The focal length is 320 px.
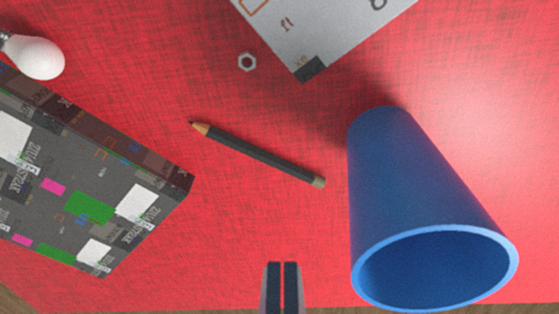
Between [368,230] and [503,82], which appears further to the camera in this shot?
[503,82]

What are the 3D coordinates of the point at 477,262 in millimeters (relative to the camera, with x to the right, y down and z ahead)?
(91, 49, 147)

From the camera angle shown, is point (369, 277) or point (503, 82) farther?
point (503, 82)

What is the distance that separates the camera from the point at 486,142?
213 mm

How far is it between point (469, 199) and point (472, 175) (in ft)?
0.40

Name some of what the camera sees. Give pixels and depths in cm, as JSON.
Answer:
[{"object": "nut", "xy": [250, 56], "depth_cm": 17.8}, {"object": "bulb", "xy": [32, 54], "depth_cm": 16.7}, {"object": "cup", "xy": [412, 202], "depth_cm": 12.6}, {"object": "pencil", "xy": [259, 154], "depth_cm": 21.8}]

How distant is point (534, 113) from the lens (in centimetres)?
19.8

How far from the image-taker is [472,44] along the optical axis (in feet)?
0.57

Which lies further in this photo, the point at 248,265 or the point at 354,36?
the point at 248,265

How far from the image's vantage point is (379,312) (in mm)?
2146

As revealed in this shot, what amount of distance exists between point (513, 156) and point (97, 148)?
278mm

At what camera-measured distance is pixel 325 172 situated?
0.775 feet

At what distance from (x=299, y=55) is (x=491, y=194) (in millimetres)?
196

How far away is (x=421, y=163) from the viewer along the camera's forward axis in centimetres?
14.6

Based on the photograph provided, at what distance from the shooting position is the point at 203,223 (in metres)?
0.28

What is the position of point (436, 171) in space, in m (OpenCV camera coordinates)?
(0.069, 0.006, 0.141)

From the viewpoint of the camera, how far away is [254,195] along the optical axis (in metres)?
0.26

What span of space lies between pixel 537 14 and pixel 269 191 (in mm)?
193
